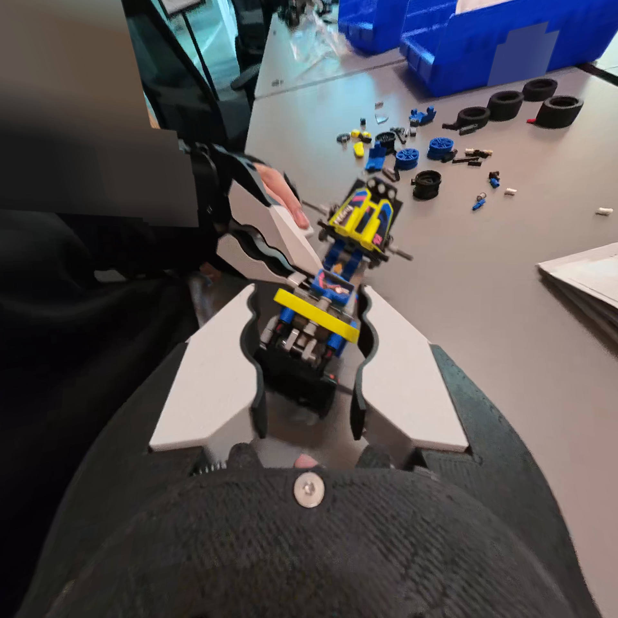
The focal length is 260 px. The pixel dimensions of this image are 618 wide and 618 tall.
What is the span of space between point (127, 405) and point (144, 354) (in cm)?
19.9

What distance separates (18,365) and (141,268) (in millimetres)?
184

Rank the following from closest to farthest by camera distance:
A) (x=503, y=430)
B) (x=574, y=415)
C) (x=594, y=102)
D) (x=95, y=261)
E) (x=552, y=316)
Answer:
(x=503, y=430) → (x=574, y=415) → (x=552, y=316) → (x=95, y=261) → (x=594, y=102)

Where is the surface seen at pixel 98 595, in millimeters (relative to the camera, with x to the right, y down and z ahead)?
(-31, 42, 38)

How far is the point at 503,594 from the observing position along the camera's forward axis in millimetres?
38

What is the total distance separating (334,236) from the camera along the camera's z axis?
0.182 meters

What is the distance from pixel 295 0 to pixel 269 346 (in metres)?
1.639

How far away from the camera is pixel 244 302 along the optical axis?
0.368 ft

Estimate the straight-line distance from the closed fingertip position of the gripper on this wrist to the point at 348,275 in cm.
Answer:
4.5

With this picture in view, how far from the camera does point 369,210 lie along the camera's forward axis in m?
0.179

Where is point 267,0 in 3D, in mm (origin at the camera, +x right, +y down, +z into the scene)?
(-356, -2675, 2251)

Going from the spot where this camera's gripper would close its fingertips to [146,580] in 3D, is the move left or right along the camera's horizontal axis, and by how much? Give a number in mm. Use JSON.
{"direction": "left", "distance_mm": 25}

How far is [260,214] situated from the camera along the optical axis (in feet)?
0.611

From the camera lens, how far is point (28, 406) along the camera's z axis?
0.541 ft

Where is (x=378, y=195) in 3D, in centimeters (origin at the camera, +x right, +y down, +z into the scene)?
(5.0, -8.2, 18.7)

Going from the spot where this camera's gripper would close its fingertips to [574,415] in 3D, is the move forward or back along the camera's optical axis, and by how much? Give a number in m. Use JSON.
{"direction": "forward", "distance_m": 0.019}

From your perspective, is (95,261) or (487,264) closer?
(487,264)

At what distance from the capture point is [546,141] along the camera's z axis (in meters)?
0.341

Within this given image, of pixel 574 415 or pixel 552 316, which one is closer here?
pixel 574 415

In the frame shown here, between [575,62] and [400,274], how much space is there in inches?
21.43

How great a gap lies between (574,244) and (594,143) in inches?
7.53

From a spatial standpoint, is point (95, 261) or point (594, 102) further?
point (594, 102)

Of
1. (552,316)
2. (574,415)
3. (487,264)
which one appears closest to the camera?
(574,415)

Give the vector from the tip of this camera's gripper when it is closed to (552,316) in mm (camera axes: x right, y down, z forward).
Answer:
(198, 20, 59)

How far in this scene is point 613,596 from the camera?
12.8 cm

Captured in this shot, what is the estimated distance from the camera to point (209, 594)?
0.038 meters

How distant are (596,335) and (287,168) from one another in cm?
42.4
